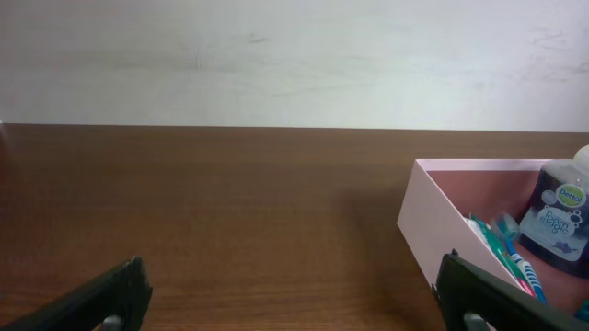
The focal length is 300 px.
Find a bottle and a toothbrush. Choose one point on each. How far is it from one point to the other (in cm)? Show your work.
Bottle: pixel (555, 222), depth ~ 30.0 cm
Toothbrush: pixel (522, 263), depth ~ 30.6 cm
Offset across the image ~ 5.3 cm
Depth offset = 30.6 - 30.0 = 0.6 cm
Total distance = sqrt(offset across the image**2 + depth offset**2) = sqrt(5.3**2 + 0.6**2) = 5.3 cm
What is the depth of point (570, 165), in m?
0.303
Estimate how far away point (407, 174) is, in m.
0.482
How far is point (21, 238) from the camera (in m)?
0.337
